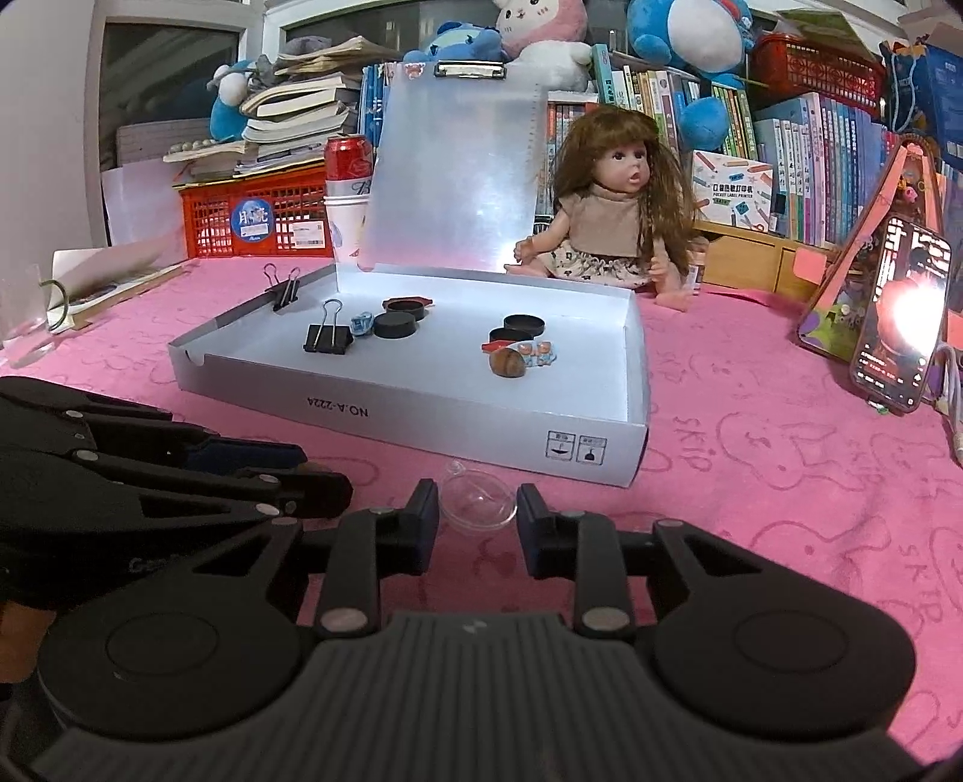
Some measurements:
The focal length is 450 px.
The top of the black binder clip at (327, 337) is 20 mm above the table.
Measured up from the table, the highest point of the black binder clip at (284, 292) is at 35 mm.
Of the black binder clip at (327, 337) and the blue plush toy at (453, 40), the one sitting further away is the blue plush toy.
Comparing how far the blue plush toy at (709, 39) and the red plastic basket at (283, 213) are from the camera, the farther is the red plastic basket.
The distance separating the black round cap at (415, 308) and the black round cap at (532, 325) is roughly 105 mm.
